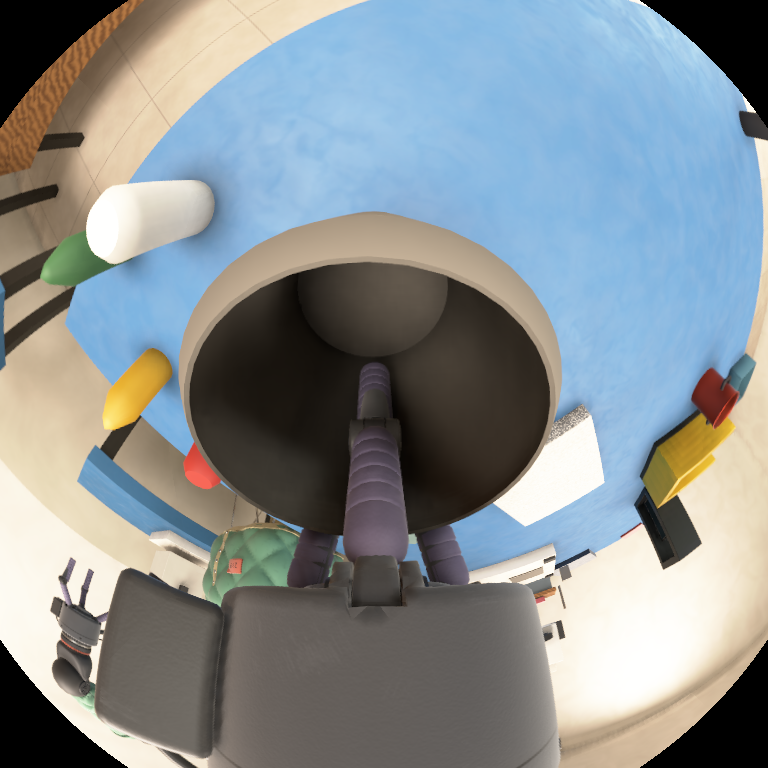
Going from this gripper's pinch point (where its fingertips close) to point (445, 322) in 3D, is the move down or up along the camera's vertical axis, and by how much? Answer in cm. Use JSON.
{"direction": "up", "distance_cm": 4.1}

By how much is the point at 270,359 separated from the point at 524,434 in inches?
3.55

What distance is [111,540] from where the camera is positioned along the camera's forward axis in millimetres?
710

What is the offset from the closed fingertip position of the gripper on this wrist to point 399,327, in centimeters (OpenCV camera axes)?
(1.3, -4.0, 2.0)

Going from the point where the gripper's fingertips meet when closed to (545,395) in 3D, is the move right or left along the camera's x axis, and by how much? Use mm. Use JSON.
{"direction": "right", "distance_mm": 40}

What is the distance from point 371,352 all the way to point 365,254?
0.432 feet

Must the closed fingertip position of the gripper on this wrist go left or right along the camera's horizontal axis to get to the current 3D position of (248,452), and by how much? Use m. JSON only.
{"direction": "left", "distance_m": 0.035}

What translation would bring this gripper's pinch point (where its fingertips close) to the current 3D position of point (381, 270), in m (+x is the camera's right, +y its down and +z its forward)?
(0.003, -0.066, 0.001)

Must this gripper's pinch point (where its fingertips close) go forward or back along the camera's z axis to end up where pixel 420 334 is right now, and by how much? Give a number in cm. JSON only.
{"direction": "forward", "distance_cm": 2.3}

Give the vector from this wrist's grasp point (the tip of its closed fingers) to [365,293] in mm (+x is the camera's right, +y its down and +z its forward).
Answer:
(-5, -56, 8)

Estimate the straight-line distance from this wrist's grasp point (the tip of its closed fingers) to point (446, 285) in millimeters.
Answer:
72

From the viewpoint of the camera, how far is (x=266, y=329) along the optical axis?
9.7 cm

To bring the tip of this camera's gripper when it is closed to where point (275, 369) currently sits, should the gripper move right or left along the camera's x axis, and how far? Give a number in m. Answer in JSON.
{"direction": "left", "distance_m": 0.038}

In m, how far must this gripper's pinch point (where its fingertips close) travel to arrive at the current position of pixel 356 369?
0.026

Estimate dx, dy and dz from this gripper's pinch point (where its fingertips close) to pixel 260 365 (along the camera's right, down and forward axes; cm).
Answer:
(-3.9, -1.5, -4.1)

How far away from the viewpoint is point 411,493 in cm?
8.7

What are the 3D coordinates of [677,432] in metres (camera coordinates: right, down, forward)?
(0.781, 0.129, 0.433)

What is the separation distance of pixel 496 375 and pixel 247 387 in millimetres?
79

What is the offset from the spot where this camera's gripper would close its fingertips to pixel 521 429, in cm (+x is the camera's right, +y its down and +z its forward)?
(4.0, 0.3, -6.6)

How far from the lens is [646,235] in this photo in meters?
0.203
